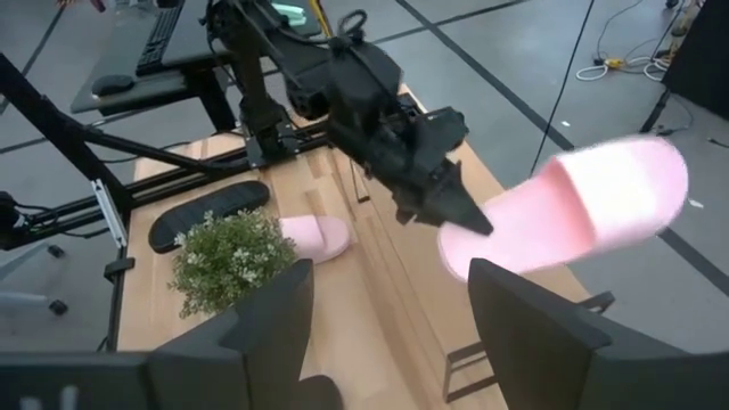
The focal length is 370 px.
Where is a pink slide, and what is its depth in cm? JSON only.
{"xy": [604, 197], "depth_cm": 34.3}
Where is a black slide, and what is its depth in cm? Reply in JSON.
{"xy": [246, 195], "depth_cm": 79.0}
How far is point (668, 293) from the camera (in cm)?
141.0
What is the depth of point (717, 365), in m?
0.041
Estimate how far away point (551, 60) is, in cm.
252.4
